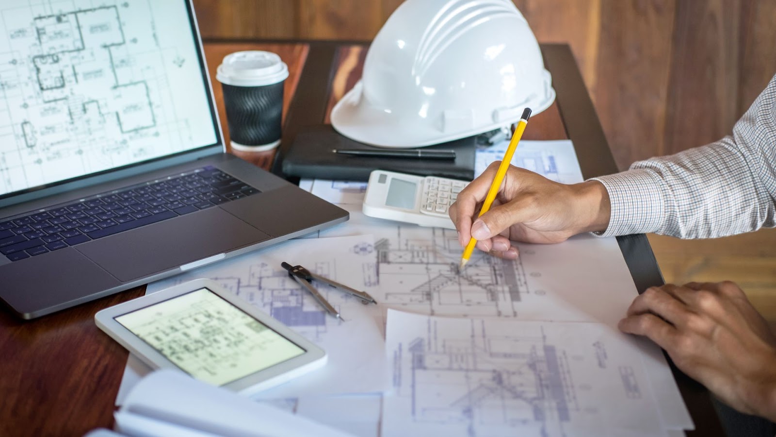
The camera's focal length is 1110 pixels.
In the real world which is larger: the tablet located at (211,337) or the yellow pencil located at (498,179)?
The tablet.
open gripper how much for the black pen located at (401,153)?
0.9 cm.
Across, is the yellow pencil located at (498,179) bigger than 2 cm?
No.
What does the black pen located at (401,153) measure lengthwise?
13.9 cm.
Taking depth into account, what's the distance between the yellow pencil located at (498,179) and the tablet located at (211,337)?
32.6 cm.
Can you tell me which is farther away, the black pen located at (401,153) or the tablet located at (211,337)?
The black pen.
